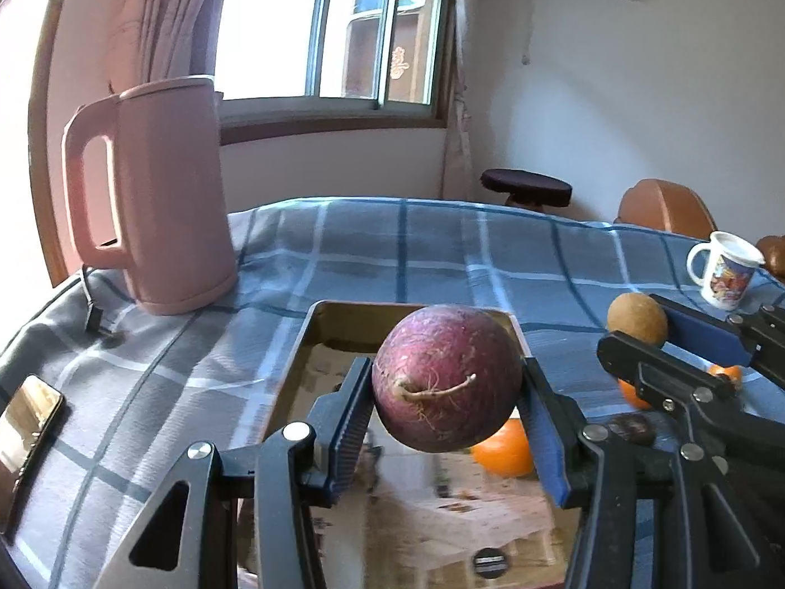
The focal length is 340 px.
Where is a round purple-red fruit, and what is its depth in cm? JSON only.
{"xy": [447, 376], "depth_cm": 8.9}
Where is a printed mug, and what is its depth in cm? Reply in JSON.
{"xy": [724, 271], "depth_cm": 37.6}
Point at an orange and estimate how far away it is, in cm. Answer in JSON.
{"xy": [503, 447], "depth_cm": 16.4}
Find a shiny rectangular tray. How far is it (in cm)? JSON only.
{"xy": [417, 511], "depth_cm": 15.1}
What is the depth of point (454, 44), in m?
2.022
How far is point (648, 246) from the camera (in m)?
0.466
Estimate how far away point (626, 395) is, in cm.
22.8
